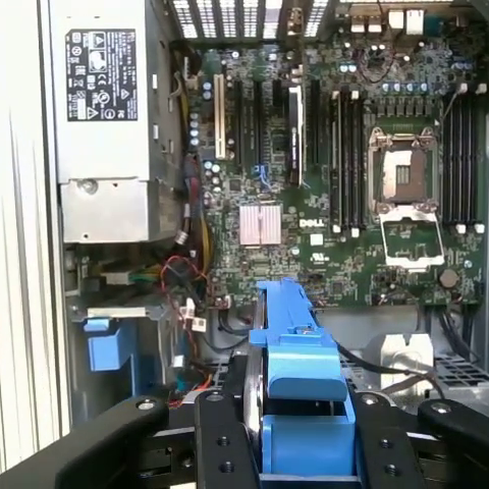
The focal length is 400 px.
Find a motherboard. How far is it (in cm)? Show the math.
Location: (337, 147)
Edge pixels: (335, 32), (342, 306)
Size in the image = √((342 - 335)² + (306 - 32)²) = 274 px
True size ≈ 29.7 cm
Distance = focal length · true size / size in the image = 400 · 29.7 / 274 = 43.4 cm
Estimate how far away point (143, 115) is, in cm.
28.4
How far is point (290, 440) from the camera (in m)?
0.09
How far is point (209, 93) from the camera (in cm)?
42.0
